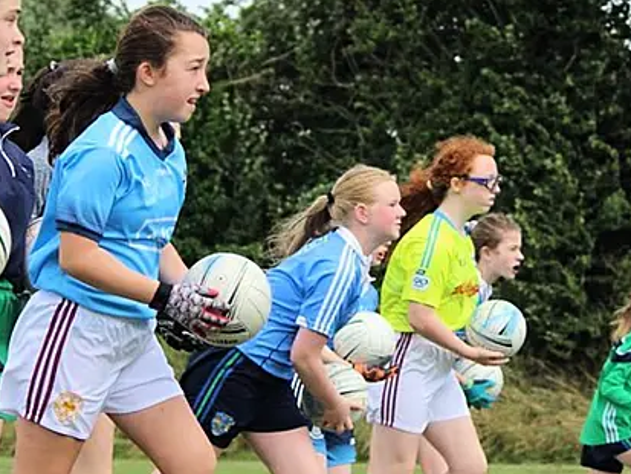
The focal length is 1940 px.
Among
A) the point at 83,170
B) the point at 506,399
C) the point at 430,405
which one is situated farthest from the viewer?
the point at 506,399

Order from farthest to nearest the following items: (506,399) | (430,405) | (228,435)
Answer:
(506,399) > (430,405) > (228,435)

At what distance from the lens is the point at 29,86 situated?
26.0 feet

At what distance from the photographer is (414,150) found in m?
23.8

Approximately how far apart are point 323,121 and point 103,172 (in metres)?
20.2

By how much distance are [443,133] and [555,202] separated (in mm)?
1773

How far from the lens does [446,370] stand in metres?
9.24

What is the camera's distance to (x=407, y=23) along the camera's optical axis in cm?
2438

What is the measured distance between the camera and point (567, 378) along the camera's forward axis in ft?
73.4

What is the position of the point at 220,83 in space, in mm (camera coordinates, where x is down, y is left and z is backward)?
(-2026, 1250, -25619)

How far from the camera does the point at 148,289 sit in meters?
5.52

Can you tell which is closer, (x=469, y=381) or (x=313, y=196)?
(x=469, y=381)

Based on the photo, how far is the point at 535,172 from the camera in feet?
75.4

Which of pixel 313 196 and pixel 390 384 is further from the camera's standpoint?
pixel 313 196

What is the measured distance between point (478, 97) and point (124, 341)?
18.1m

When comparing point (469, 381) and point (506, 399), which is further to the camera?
point (506, 399)

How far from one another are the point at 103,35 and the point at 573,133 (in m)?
6.86

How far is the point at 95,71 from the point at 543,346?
16.9m

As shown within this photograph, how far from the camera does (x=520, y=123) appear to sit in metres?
23.1

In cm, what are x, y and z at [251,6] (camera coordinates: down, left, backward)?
(-315, 88, -2656)

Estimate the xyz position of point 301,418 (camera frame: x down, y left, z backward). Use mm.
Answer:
(719, 55, -7733)

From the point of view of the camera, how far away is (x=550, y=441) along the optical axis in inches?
795

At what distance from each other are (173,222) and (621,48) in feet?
59.0
